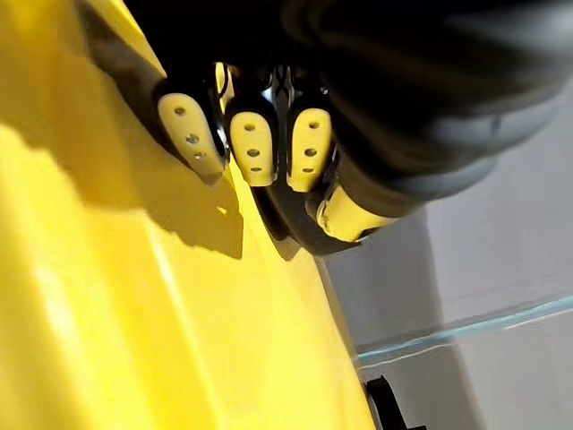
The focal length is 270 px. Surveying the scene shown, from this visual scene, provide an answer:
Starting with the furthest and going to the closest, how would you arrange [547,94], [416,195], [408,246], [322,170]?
[408,246], [322,170], [416,195], [547,94]

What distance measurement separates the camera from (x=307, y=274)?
24.5 centimetres

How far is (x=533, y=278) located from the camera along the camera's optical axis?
74.7 centimetres

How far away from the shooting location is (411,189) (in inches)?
2.75

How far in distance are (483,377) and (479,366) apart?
3.4 cm

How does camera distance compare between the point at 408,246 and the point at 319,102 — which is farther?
the point at 408,246

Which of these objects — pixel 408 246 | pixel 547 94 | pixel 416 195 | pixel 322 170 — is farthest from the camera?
pixel 408 246

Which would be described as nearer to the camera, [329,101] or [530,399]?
[329,101]

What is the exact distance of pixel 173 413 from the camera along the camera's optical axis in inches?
2.46

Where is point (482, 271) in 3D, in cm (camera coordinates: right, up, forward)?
(50.8, -13.2, 74.1)

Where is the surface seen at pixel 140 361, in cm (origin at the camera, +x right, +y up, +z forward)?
(-3.5, -3.1, 6.1)

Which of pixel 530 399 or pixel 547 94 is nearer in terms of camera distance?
pixel 547 94

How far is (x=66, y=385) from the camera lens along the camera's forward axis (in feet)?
0.159

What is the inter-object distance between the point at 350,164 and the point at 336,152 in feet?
0.082

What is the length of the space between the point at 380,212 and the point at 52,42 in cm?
10.0

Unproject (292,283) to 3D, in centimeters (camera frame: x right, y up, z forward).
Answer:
(-0.2, -4.2, 18.9)

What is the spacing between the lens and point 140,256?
70 millimetres

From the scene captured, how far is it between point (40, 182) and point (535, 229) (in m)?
0.984

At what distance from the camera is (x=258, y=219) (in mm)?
158

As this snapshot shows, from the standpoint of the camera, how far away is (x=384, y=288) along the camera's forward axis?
2.415 feet

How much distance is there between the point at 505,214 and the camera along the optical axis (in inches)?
28.83

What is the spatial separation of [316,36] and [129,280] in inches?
2.71

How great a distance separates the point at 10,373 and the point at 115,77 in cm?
8.2
